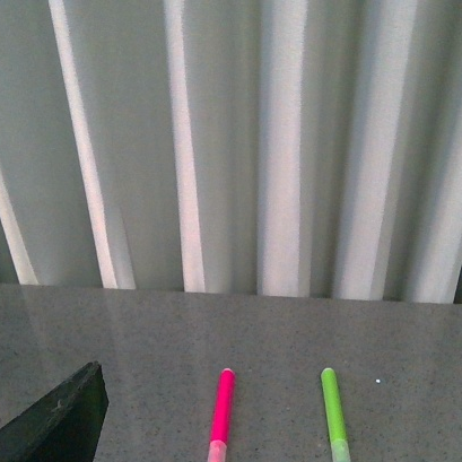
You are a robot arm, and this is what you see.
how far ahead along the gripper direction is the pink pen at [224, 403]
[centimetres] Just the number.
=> 24.7
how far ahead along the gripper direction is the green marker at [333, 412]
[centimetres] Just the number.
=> 23.6
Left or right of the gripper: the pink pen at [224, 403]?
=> left
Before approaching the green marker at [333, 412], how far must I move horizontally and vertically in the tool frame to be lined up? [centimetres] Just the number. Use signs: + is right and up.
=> (7.7, -26.4)
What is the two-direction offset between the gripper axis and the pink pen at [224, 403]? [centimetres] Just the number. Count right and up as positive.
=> (-3.0, -26.3)
